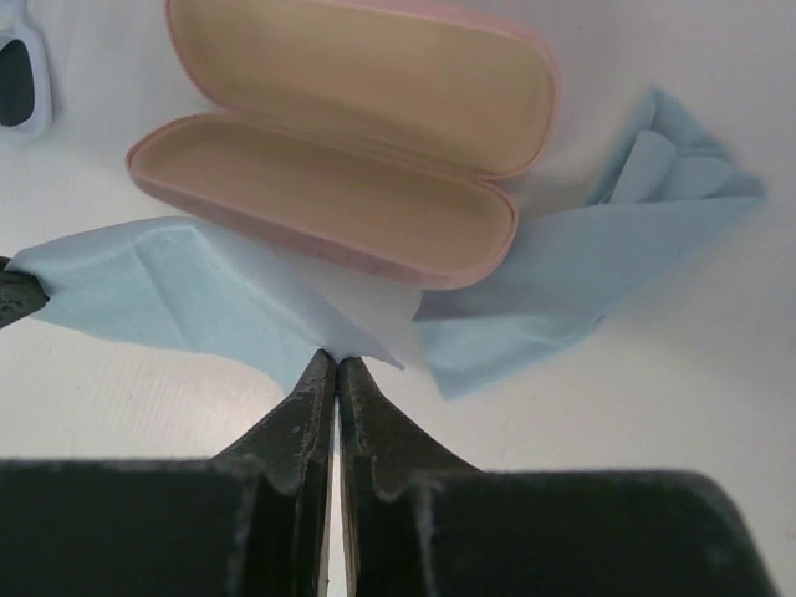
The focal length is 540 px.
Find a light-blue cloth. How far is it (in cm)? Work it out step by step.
Position in the image: (592, 251)
Edges: (438, 384), (713, 139)
Size in the image = sqrt((713 - 438)**2 + (384 - 139)**2) = 368 px
Actual size ~ 13.2 cm
Depth = focal length * actual size / size in the image = 540 * 13.2 / 368 = 19.4 cm
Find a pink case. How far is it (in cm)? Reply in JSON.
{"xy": [387, 96], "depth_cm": 20.6}
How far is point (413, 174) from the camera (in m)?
0.215
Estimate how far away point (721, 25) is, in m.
0.184
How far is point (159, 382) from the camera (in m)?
0.274
